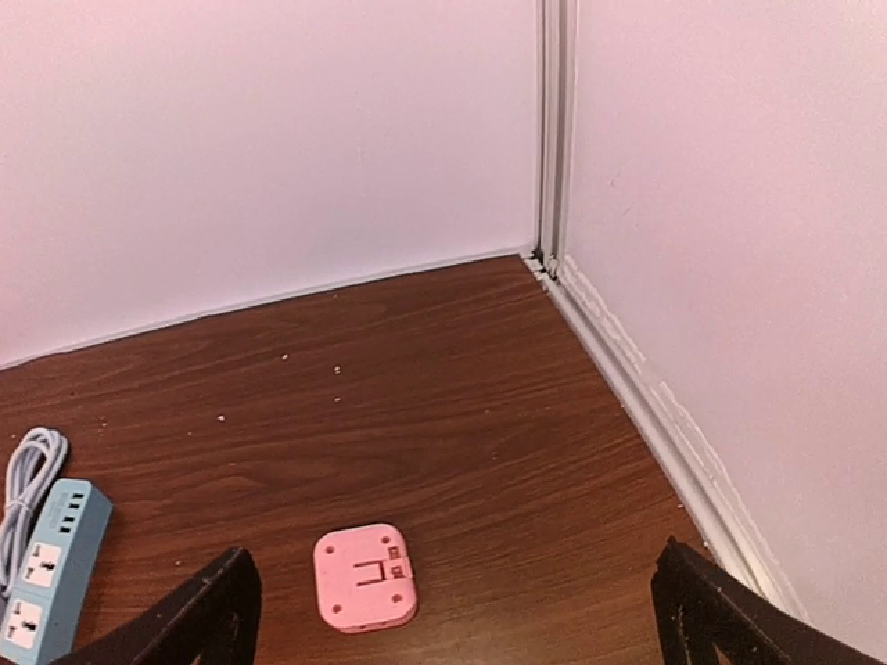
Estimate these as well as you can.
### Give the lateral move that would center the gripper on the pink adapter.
It comes to 5 cm left.

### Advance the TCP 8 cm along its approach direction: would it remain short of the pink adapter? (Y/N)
Y

